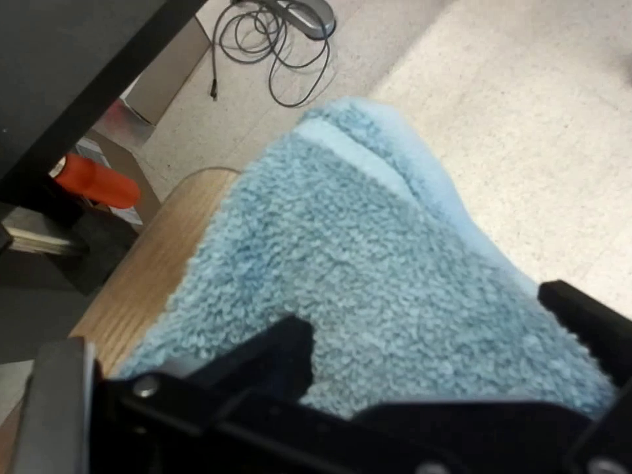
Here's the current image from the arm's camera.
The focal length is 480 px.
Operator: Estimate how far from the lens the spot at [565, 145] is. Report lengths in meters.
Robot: 0.823
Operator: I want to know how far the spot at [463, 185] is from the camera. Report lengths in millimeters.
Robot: 835
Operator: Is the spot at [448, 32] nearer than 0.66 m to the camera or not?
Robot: Nope
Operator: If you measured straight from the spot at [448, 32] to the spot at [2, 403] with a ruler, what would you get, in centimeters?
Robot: 104.4
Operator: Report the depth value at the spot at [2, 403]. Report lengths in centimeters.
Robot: 87.5
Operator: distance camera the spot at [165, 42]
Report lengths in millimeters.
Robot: 171
